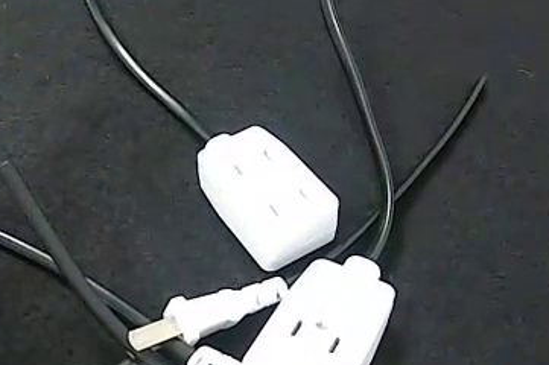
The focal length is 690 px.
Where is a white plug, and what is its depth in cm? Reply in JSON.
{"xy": [260, 189], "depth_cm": 22.8}
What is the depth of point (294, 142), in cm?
26.3
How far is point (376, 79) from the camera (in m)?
0.278
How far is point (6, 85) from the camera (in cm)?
28.6
